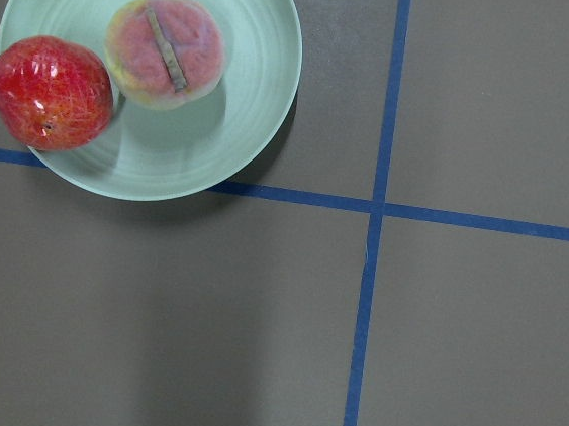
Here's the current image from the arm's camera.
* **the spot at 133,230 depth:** 37 cm
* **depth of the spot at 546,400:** 36 cm
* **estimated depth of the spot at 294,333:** 36 cm
